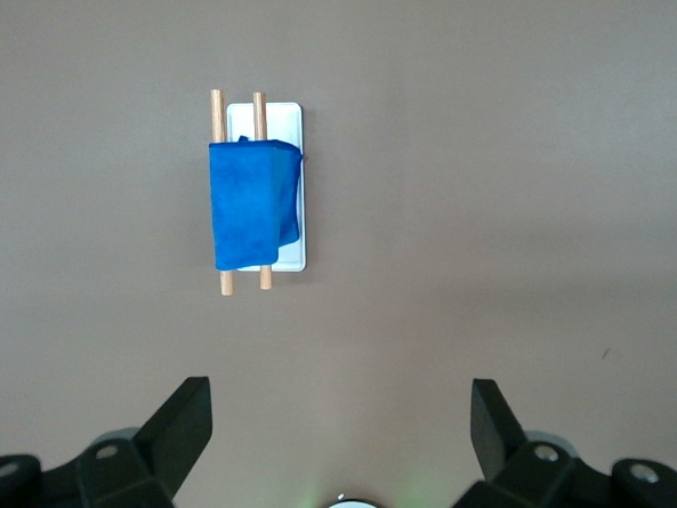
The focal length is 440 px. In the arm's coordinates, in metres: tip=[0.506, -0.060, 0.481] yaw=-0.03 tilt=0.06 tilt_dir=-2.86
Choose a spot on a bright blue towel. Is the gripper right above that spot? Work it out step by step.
Bright blue towel: at (255, 174)
Going straight down, the gripper lands at: (381, 246)
Error right in the picture ≈ -0.145 m
Error up in the picture ≈ 0.103 m
Picture right, in the arm's axes = (cos(yaw), sin(yaw)) = (cos(-0.03), sin(-0.03)) = (1.000, -0.030)
Picture up, in the arm's axes = (-sin(yaw), cos(yaw)) = (0.030, 1.000)
Move = error right · picture right + error up · picture up = -0.145 · (1.000, -0.030) + 0.103 · (0.030, 1.000) = (-0.142, 0.107) m
New position = tip + move = (0.506, -0.060) + (-0.142, 0.107) = (0.364, 0.047) m
Length of the move = √((-0.142)² + 0.107²) = 0.178 m
Lined up (within 0.02 m)? 0.178 ≥ 0.02, so no
